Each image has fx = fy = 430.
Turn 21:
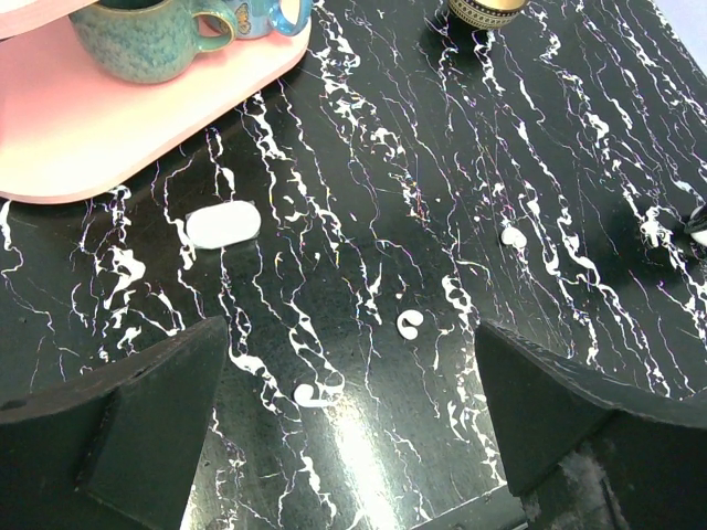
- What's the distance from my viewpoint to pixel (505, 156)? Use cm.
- About 52.7 cm
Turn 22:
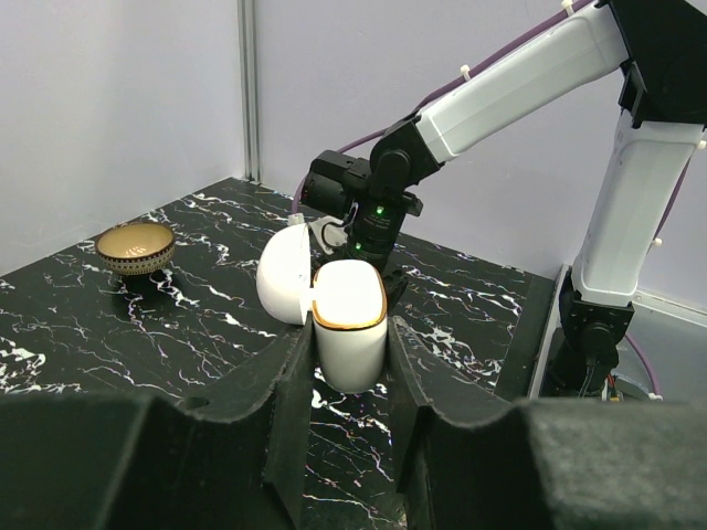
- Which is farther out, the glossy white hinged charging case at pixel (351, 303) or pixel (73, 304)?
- Pixel (73, 304)
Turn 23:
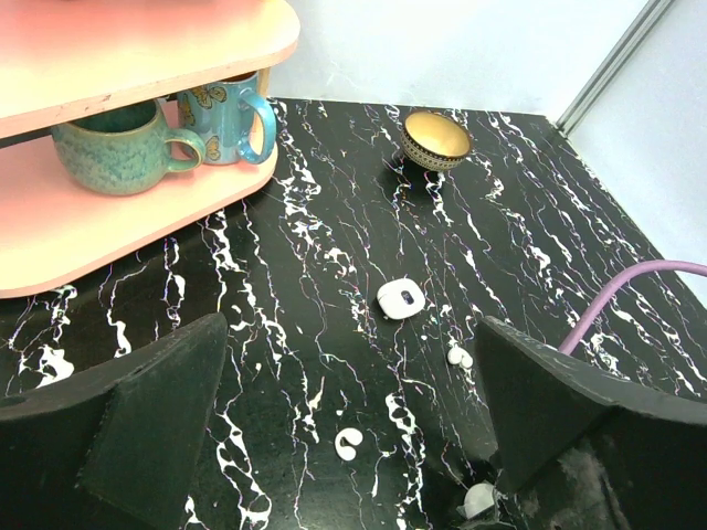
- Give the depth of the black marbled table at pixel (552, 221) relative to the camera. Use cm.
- About 69.6 cm
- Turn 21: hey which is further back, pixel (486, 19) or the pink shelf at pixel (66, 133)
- Pixel (486, 19)
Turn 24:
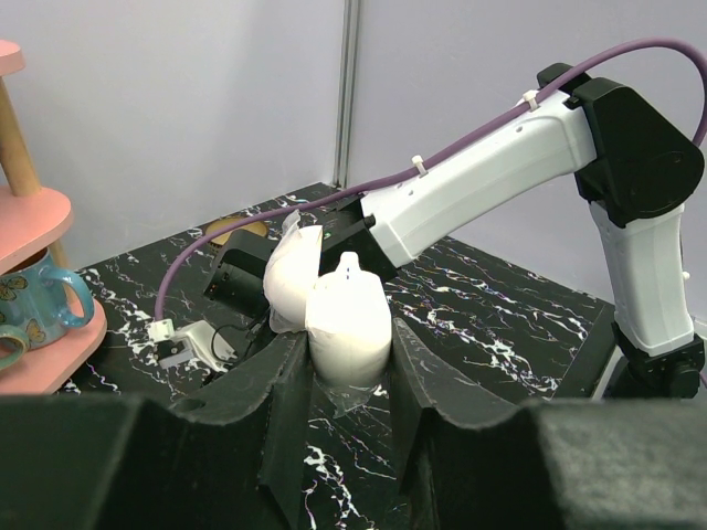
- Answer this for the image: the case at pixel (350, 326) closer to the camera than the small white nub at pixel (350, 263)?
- Yes
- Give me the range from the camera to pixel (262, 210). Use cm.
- About 95.1 cm
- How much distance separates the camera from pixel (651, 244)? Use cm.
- About 37.4 cm
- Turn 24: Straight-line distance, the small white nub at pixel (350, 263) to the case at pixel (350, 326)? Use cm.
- About 2.7 cm
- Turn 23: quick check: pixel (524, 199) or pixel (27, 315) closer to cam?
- Pixel (27, 315)
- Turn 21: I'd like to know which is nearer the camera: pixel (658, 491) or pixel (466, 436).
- Pixel (658, 491)
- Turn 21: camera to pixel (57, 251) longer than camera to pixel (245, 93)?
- No
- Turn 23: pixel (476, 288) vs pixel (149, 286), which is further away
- Pixel (476, 288)
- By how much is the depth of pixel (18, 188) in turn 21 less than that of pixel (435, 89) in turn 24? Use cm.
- 52.5 cm
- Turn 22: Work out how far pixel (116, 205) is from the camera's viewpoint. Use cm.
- About 77.7 cm
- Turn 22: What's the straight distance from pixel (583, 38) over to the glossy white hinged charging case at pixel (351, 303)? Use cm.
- About 35.3 cm
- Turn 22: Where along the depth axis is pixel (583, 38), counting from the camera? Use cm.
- About 34.9 cm
